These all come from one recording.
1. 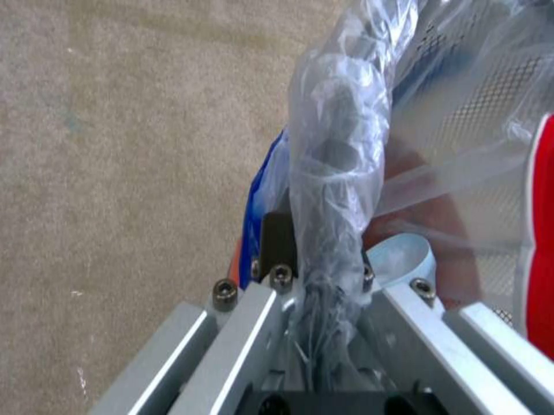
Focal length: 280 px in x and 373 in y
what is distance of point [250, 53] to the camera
Roughly 68 centimetres

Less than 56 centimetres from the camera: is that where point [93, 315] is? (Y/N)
Y

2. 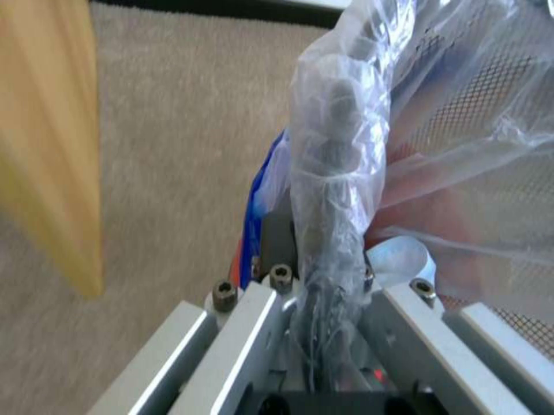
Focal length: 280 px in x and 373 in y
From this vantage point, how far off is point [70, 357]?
Roughly 36 centimetres

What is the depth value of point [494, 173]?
Roughly 19 centimetres

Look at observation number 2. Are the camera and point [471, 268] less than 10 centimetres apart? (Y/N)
N

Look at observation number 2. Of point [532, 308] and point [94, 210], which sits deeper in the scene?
Point [94, 210]

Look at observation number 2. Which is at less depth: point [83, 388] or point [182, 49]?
Point [83, 388]

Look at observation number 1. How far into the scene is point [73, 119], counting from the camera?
Roughly 46 centimetres

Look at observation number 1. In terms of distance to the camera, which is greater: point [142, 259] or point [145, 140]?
Point [145, 140]

